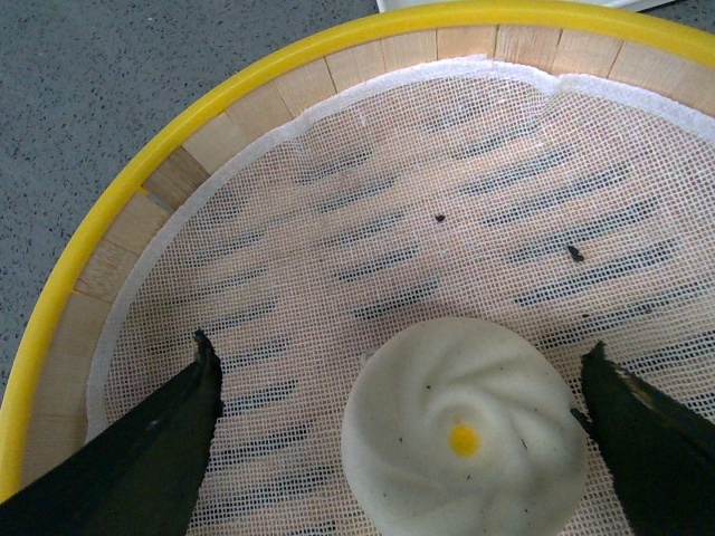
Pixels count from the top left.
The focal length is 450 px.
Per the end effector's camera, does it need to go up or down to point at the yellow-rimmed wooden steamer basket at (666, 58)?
up
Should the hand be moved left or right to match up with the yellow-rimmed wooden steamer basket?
right
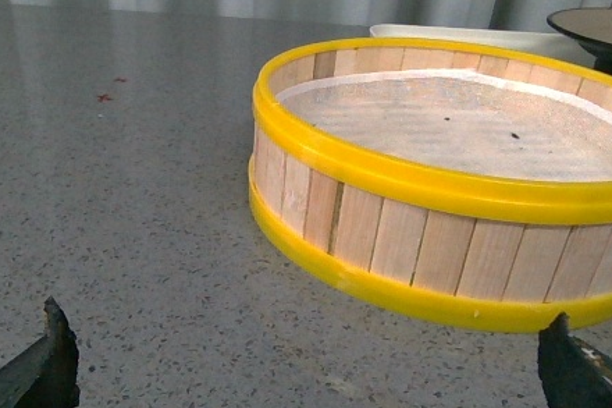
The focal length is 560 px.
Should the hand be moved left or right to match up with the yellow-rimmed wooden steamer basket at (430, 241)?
right
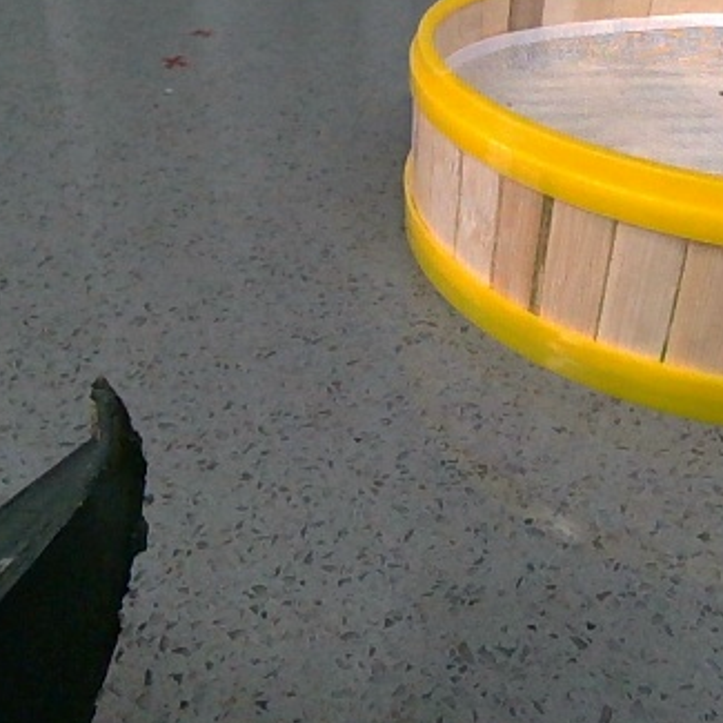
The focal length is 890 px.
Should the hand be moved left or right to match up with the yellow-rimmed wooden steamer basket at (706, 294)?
right
